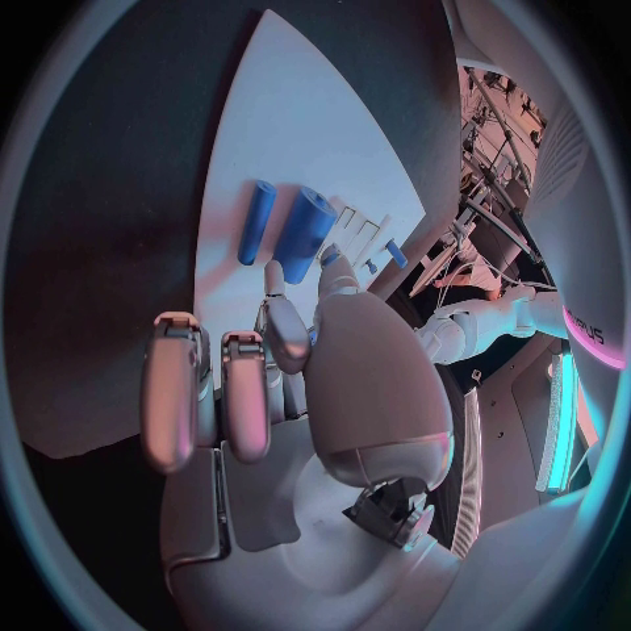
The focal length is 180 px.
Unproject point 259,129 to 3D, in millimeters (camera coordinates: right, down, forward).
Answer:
(-29, -83, 76)

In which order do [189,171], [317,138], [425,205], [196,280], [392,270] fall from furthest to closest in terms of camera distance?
[392,270]
[425,205]
[196,280]
[317,138]
[189,171]

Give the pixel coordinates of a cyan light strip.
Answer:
(568, 421)

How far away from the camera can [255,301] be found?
186 millimetres

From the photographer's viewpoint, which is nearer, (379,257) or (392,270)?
(379,257)

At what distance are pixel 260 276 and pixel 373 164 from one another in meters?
0.141

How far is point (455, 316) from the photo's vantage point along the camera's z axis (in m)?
0.325

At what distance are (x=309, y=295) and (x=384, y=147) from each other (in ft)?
0.572

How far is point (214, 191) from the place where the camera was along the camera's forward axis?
8.6 cm

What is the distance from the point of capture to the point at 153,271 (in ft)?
0.302

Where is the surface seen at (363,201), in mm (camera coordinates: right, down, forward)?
(57, -98, 173)

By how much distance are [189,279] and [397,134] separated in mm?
216

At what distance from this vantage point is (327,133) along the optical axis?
9.8 cm

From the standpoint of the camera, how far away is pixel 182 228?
0.090 metres

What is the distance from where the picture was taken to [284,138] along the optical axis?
0.286 ft

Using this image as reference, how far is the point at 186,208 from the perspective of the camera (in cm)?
8.3

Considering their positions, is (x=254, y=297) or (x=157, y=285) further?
(x=254, y=297)

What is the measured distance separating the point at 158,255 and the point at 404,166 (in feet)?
0.825
